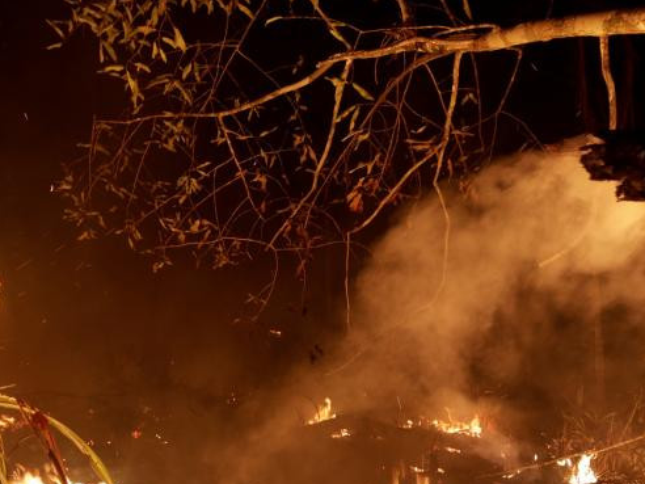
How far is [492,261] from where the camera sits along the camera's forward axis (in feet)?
29.7

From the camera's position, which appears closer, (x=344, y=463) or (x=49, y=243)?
(x=344, y=463)

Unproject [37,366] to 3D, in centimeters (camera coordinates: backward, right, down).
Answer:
(-965, -415, 185)

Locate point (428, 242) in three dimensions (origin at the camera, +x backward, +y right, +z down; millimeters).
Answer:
(-9365, 1487, 40)

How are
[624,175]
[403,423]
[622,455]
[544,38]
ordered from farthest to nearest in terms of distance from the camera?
[403,423] > [622,455] > [544,38] > [624,175]

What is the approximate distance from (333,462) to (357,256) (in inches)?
139

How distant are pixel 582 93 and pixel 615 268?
2740mm

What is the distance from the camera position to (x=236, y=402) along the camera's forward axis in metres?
9.38

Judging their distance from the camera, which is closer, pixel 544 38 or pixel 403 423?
pixel 544 38

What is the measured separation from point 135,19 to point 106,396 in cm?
675

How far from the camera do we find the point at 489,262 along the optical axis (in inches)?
357

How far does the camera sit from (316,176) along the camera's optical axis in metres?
4.05

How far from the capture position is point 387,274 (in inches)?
381

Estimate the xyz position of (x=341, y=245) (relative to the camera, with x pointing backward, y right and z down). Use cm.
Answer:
(-1023, 30, 11)

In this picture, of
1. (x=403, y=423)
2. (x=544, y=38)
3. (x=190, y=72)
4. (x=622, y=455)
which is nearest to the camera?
(x=544, y=38)

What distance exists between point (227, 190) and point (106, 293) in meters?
2.36

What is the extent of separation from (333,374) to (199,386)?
199 centimetres

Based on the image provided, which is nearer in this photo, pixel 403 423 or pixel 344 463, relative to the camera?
pixel 344 463

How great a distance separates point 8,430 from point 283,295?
4.16 meters

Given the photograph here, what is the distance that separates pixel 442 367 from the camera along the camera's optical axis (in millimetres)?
9219

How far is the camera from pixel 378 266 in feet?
32.1

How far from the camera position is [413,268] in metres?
9.51

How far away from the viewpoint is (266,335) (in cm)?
998
